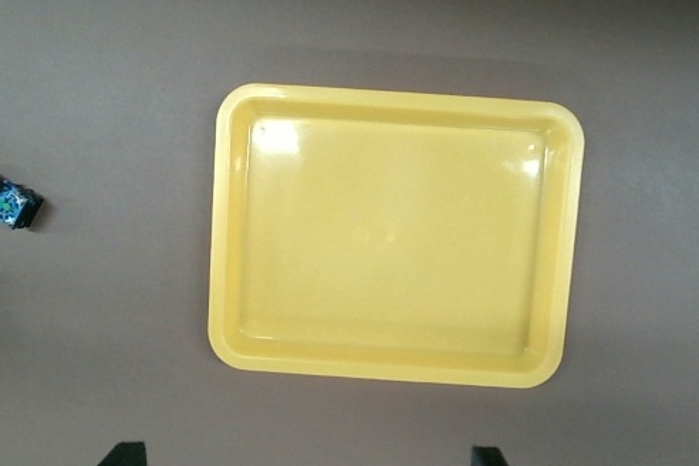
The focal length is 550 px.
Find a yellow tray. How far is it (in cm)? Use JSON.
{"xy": [392, 237], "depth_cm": 53.3}
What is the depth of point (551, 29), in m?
0.511
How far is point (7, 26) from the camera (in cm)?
52.0
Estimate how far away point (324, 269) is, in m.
0.538
